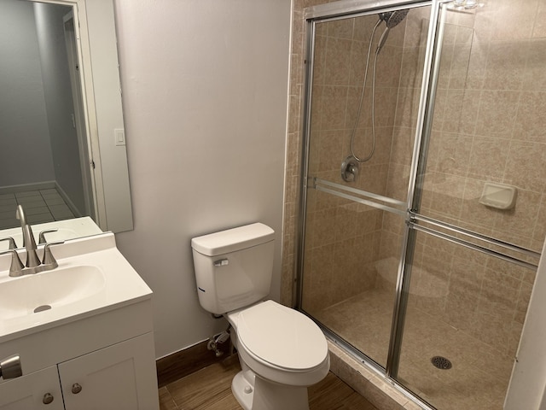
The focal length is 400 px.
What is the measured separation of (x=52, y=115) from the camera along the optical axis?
1530 mm

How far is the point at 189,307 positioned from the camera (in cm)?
212

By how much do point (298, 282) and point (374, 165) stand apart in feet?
2.91

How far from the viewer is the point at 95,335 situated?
130 cm

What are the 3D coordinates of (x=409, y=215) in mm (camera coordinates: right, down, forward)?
(621, 48, 1811)

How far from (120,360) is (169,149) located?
906 millimetres

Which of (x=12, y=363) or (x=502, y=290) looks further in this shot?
(x=502, y=290)

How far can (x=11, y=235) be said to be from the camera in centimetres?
157

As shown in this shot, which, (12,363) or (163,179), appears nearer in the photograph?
(12,363)

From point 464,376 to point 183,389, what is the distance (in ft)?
4.70

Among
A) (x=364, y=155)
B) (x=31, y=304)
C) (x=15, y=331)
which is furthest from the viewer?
(x=364, y=155)

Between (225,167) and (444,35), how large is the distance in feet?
3.71

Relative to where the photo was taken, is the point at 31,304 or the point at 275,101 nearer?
the point at 31,304

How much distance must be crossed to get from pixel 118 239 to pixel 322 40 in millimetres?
1428

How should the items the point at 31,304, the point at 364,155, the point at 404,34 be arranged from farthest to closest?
the point at 364,155
the point at 404,34
the point at 31,304

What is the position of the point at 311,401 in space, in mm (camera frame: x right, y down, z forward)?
(196, 991, 2014)

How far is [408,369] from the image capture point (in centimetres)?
200

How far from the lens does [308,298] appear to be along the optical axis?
2.54 m

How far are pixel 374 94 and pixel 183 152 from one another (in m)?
1.04

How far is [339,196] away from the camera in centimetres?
223

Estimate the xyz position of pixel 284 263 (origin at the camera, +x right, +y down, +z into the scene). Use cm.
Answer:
(7, 36, 243)

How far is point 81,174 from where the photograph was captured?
5.46 ft

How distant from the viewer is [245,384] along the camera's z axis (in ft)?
6.64
